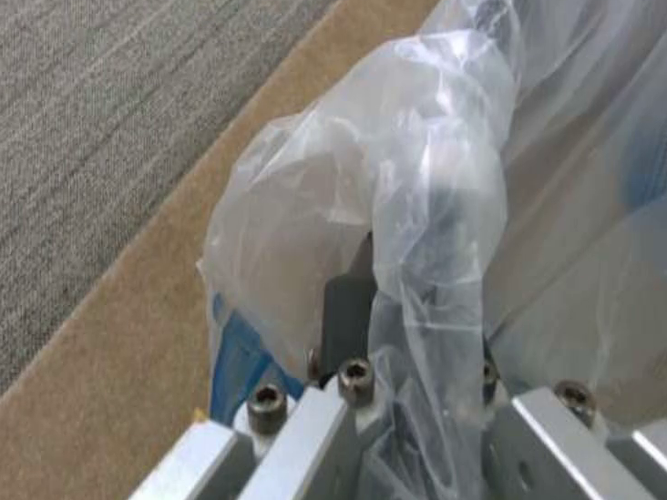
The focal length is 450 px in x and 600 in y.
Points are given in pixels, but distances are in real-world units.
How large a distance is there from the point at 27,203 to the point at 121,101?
146 millimetres

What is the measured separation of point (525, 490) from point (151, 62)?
0.64 m

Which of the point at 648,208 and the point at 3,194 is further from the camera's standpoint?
the point at 3,194

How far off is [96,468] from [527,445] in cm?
42.5

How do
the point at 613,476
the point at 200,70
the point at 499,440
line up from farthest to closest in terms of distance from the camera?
the point at 200,70, the point at 499,440, the point at 613,476

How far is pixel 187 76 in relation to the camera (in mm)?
614

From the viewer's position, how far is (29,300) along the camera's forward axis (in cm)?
45.5

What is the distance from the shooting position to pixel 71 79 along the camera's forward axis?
57.4cm

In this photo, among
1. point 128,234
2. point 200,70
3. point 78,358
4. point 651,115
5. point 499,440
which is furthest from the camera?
point 200,70

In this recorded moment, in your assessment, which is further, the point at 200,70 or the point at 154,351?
the point at 200,70

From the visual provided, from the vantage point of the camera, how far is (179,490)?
0.243 ft

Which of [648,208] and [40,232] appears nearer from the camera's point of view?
[648,208]

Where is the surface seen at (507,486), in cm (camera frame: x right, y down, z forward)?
(3.7, 3.7, 9.1)

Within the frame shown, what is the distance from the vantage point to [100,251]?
0.49 m

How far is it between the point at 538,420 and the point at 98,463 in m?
0.43

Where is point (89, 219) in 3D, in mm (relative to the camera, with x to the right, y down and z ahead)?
(-270, -25, 503)

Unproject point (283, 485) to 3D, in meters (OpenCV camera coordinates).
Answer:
(-0.008, 0.029, 0.073)

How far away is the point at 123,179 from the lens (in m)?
0.53

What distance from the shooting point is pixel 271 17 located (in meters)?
0.70

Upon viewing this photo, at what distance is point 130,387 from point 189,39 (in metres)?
0.38

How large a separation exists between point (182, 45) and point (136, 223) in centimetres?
23.0

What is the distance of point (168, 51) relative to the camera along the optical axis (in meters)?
0.63

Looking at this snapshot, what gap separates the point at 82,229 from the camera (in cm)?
49.6
